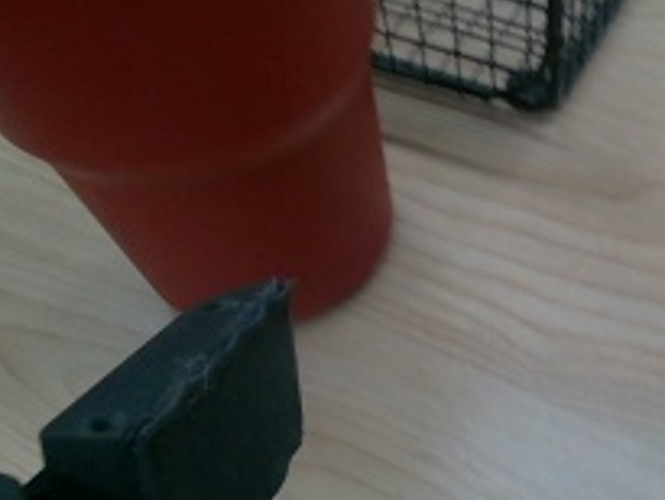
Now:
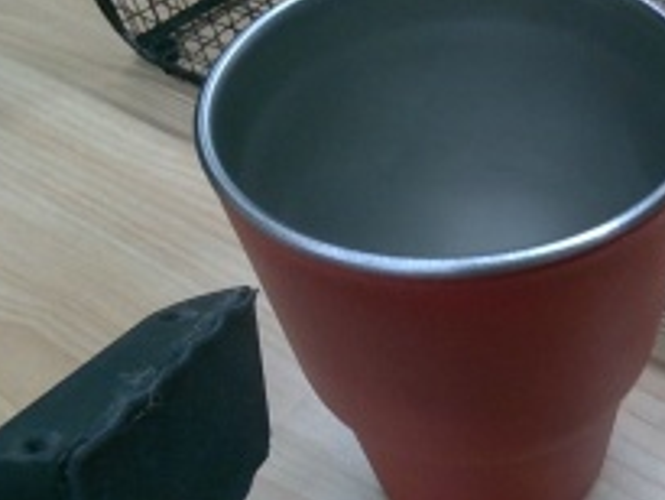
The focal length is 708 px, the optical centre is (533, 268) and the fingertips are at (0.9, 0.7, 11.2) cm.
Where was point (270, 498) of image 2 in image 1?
[38, 317]
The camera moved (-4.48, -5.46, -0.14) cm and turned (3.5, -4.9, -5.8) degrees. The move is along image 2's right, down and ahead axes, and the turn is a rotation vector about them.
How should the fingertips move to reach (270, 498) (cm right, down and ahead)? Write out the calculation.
In image 1: (38, 317)
Lens distortion: small
Corrected for the turn = (38, 317) rotated by (-3.5, 4.9, 5.8) degrees = (117, 312)
Disparity in y = 312 - 498 = -186 px
Pixels from centre = 312 - 268 = 44 px
Depth = (focal length * move down - pixels from centre * move ahead) / disparity = (708 * (-5.46) - 44 * (-0.14)) / (-186) = (-3865.68 - (-6.16)) / (-186) = -3859.52 / (-186) = 20.8 cm
Right of the camera = (x - centre x) * depth / focal length = (270 - 533) * 20.8 / 708 = -7.7 cm
Down from the camera = (y - centre y) * depth / focal length = (498 - 268) * 20.8 / 708 = 6.8 cm
From the fingertips = (right, down, depth) - fingertips = (-7.7, 6.8, 20.8) - (0.9, 0.7, 11.2) = (-8.6, 6.1, 9.6) cm
Between the fingers? no
